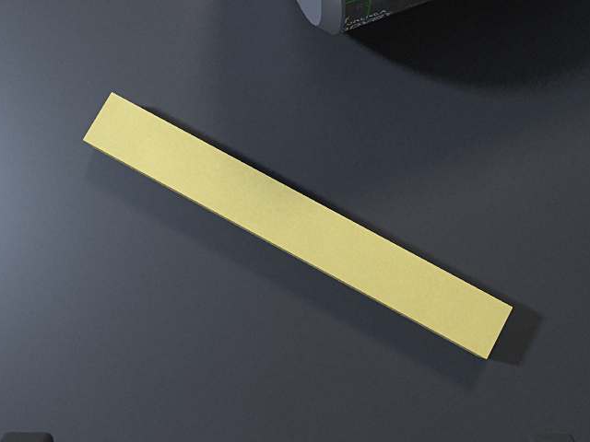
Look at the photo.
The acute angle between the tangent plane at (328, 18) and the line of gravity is 3°.
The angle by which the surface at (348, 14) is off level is 86°.
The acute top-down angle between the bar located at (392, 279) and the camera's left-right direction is 29°.
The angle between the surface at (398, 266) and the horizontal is 0°.
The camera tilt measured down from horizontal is 83°.
